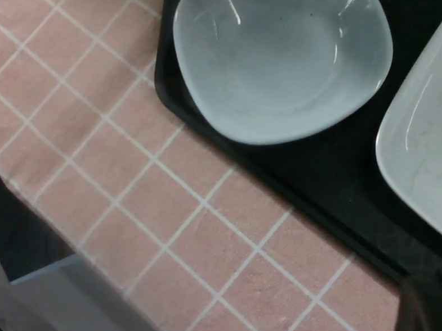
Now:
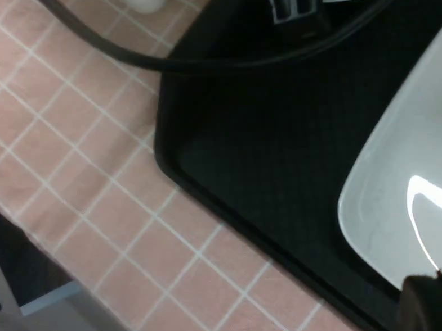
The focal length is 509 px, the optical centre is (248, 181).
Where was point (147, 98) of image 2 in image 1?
[147, 22]
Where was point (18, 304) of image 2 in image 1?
[6, 271]
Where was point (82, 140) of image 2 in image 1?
[71, 72]
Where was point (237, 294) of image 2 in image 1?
[249, 250]
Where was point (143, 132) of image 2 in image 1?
[143, 63]
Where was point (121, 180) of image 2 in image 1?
[116, 118]
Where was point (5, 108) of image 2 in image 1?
out of view
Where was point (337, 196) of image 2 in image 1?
[375, 132]
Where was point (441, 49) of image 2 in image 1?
out of view
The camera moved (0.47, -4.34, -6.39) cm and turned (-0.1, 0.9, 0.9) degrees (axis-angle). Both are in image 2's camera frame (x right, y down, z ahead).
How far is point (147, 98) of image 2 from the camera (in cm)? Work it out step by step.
Match in image 1: (147, 22)
Lens distortion: small
Without the rotation = (147, 22) rotated by (0.1, -0.9, -0.9) degrees = (136, 22)
Parallax in y = 22 - 98 = -76 px
Pixels from centre = 22 - 181 = -159 px
Depth = (focal length × move down - pixels from centre × move ahead) / parallax = (509 × (-4.34) - (-159) × (-6.39)) / (-76) = (-2209.06 - 1016.01) / (-76) = -3225.07 / (-76) = 42.4 cm
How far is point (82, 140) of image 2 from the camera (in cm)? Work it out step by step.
Match in image 1: (71, 72)
Lens distortion: small
Without the rotation = (71, 72) rotated by (0.1, -0.9, -0.9) degrees = (60, 73)
Parallax in y = 73 - 140 = -67 px
Pixels from centre = 73 - 181 = -108 px
Depth = (focal length × move down - pixels from centre × move ahead) / parallax = (509 × (-4.34) - (-108) × (-6.39)) / (-67) = (-2209.06 - 690.12) / (-67) = -2899.18 / (-67) = 43.3 cm
